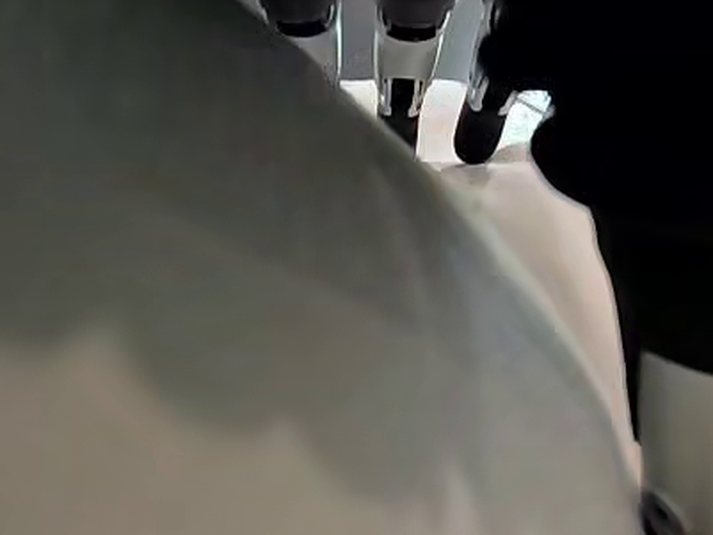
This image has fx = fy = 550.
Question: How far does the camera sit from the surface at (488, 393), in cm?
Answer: 7cm

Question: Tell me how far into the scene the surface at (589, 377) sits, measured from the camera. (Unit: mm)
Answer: 81mm

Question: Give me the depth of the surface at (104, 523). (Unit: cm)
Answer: 5cm

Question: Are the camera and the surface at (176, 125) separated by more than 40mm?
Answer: yep

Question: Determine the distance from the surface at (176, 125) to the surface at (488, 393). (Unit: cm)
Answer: 5cm

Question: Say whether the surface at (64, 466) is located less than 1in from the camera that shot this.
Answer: nope

